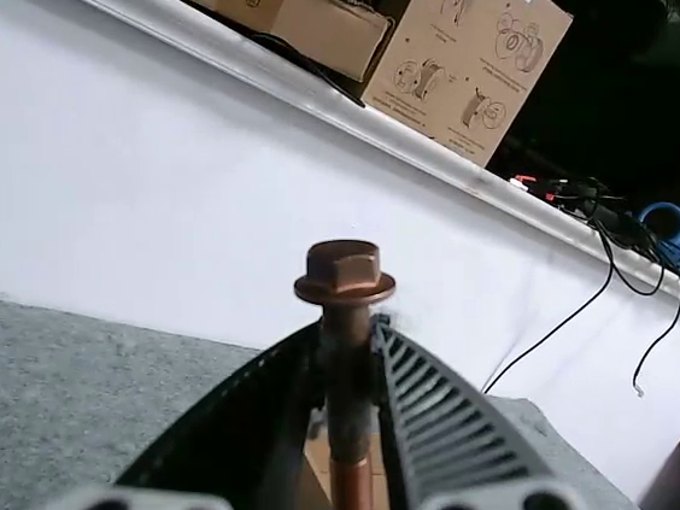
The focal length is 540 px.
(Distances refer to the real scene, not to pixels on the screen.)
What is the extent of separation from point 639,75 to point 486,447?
2.824 feet

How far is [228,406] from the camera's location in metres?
0.104

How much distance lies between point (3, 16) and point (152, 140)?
0.414 feet

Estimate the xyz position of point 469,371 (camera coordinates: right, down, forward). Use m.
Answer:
(0.178, 0.161, 0.743)

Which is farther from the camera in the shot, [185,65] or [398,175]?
[398,175]

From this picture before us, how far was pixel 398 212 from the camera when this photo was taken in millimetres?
582

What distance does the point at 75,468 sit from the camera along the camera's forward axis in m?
0.321

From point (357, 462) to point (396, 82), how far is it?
487 millimetres

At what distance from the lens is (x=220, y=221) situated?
1.637 feet

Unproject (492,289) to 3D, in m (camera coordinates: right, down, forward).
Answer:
(0.196, 0.045, 0.694)

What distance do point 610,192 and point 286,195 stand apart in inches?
20.12

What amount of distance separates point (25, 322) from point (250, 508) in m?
0.420

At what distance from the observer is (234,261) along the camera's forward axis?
0.522 metres

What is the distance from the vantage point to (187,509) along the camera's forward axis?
74mm

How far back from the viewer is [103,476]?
12.76 inches

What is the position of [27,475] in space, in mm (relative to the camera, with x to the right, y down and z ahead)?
(-173, 122, 302)

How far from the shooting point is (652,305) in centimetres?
84.0

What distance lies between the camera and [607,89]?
77.9cm

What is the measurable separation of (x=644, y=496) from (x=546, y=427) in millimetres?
553

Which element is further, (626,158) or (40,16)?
(626,158)

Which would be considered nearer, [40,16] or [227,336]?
[40,16]

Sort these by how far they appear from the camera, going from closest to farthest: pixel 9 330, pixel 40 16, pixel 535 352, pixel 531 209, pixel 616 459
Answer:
pixel 40 16, pixel 9 330, pixel 531 209, pixel 535 352, pixel 616 459

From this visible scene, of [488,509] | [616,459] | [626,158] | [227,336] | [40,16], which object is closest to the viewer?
[488,509]
